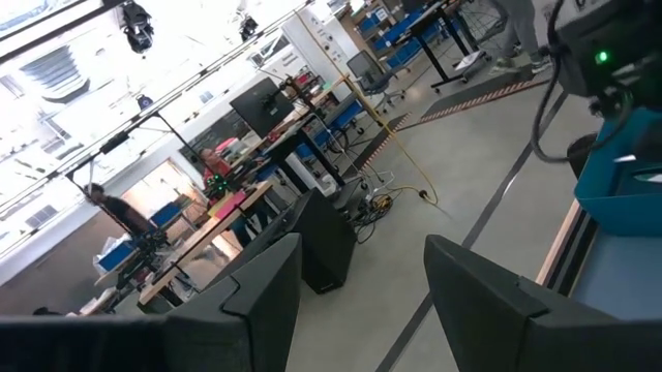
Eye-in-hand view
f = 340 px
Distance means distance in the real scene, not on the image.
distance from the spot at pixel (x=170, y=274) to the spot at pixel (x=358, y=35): 4.41 m
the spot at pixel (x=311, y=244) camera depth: 2.27 m
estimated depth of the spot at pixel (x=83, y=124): 3.79 m
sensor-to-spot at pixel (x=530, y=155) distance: 2.14 m
